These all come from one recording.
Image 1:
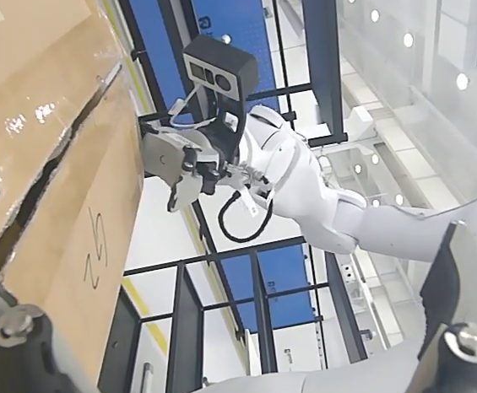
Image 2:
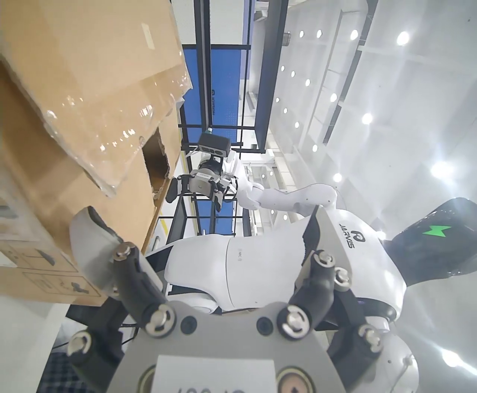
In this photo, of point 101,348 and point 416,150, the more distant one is point 416,150.
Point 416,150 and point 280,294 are 481.3cm apart.
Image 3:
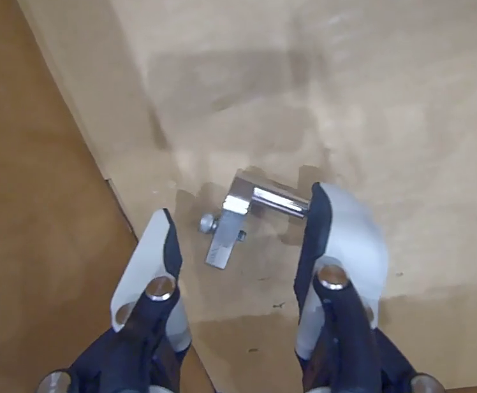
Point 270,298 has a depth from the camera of 16.5cm.
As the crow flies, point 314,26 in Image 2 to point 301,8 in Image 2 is 59.9cm.
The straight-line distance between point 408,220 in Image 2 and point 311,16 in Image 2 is 570.5cm.
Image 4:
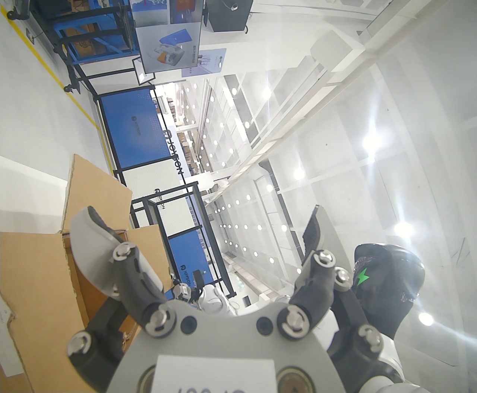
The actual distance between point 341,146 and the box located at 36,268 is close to 563.9cm.
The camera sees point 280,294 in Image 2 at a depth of 45.0cm.
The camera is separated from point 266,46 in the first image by 312.0cm.
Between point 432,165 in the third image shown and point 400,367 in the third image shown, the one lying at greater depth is point 432,165 in the third image shown.
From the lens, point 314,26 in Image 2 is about 454.6cm away.
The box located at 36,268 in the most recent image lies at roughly 16.7cm from the camera.
